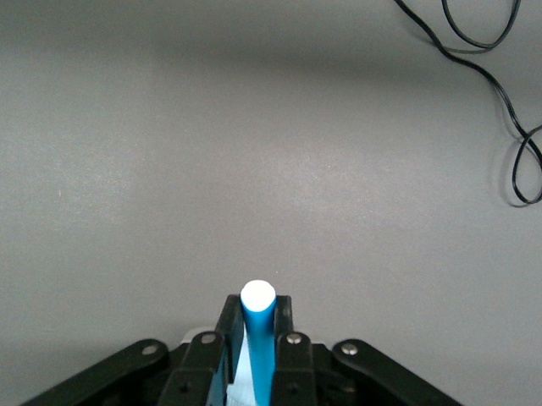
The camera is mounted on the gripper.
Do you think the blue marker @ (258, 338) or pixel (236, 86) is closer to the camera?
the blue marker @ (258, 338)
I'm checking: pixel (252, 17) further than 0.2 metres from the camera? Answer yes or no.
yes
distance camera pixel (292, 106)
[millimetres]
about 337 millimetres
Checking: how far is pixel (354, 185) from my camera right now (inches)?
about 12.9 inches
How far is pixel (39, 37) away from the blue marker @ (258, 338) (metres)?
about 0.376 metres
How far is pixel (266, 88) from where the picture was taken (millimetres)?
about 339 millimetres
